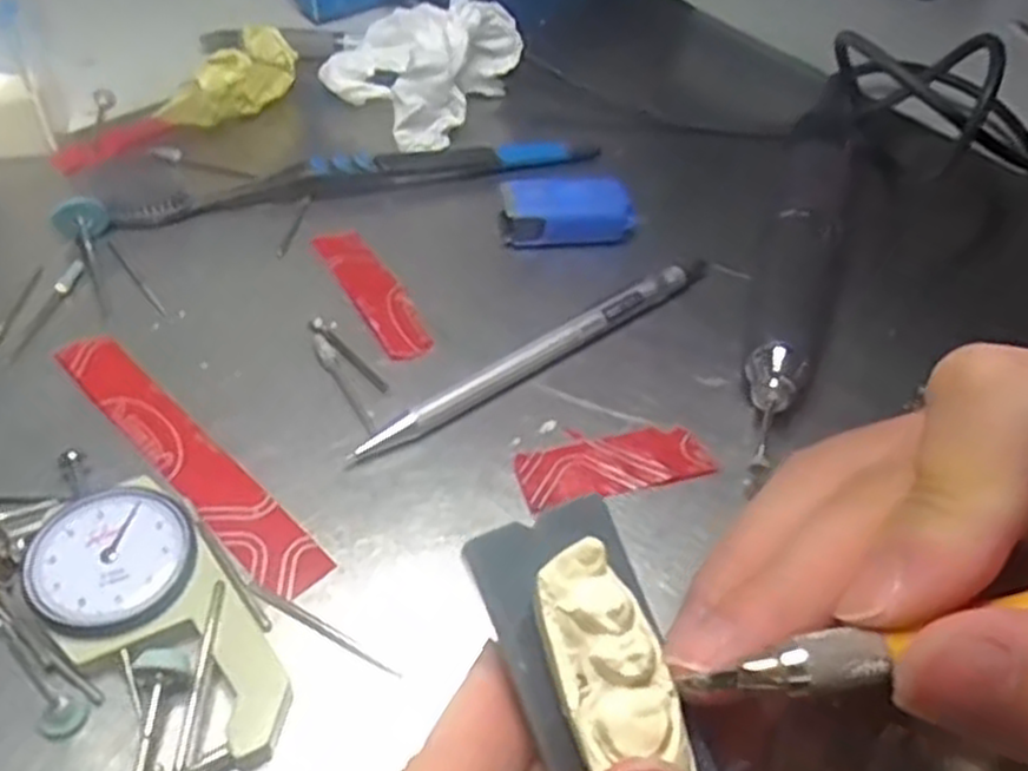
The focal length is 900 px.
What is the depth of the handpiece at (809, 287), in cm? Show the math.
Opposite edges: (833, 76), (754, 492)
Physical span across the view ~ 14.3 cm
Span in pixels = sqrt((833 - 754)**2 + (492 - 76)**2) = 423 px
Depth = focal length * physical span / span in pixels = 900 * 14.3 / 423 = 30.4 cm
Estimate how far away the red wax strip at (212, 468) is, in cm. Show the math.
Opposite edges: (74, 343), (310, 587)
Physical span across the view ~ 9.2 cm
Span in pixels = sqrt((310 - 74)**2 + (587 - 343)**2) = 339 px
Depth = focal length * physical span / span in pixels = 900 * 9.2 / 339 = 24.4 cm
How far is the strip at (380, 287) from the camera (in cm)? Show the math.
Opposite edges: (335, 234), (419, 356)
Physical span across the view ~ 4.9 cm
Span in pixels = sqrt((419 - 335)**2 + (356 - 234)**2) = 148 px
Depth = focal length * physical span / span in pixels = 900 * 4.9 / 148 = 29.8 cm
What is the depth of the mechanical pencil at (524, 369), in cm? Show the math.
Opposite edges: (346, 463), (702, 263)
Physical span across the view ~ 12.4 cm
Span in pixels = sqrt((702 - 346)**2 + (463 - 263)**2) = 408 px
Depth = focal length * physical span / span in pixels = 900 * 12.4 / 408 = 27.4 cm
